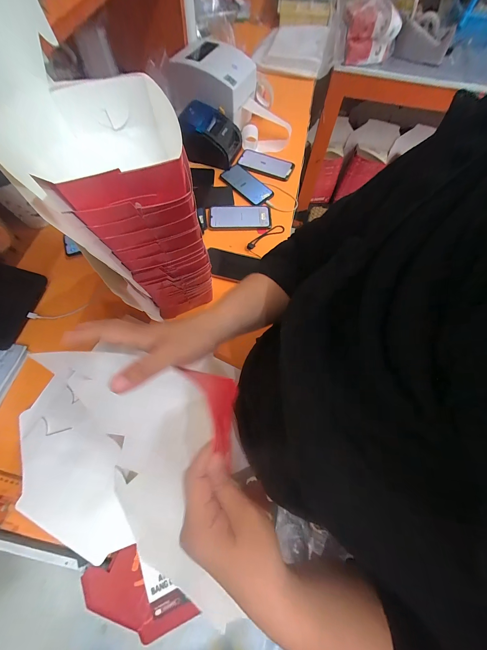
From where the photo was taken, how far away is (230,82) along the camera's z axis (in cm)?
69.3

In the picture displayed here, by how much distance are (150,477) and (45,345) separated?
372 mm

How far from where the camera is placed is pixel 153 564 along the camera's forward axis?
36.4cm

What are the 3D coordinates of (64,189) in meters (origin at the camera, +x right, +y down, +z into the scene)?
(-0.166, -0.125, 0.228)

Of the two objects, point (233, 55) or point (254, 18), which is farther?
point (254, 18)

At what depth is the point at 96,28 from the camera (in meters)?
0.62

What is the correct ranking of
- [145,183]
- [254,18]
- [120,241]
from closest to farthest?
[145,183]
[120,241]
[254,18]

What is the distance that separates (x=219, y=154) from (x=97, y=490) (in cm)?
84.4

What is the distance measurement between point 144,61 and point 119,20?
10.6 cm

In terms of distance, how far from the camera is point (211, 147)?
0.69 m

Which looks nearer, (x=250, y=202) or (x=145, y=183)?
(x=145, y=183)

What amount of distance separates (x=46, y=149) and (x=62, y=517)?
0.54m

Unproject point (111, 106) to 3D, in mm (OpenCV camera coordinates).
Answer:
(-170, -280, 316)

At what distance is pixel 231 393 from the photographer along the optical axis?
0.27 metres

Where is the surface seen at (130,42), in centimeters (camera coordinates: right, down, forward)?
(-30.1, -75.2, 65.6)

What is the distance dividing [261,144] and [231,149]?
0.403 ft

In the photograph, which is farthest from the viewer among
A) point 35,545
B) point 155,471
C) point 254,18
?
point 254,18

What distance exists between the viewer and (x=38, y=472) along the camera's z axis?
0.40m

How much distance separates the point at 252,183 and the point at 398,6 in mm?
738

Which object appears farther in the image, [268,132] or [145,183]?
[268,132]

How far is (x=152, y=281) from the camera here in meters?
0.39

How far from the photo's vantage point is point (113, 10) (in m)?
0.58

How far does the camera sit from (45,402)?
44.9 centimetres
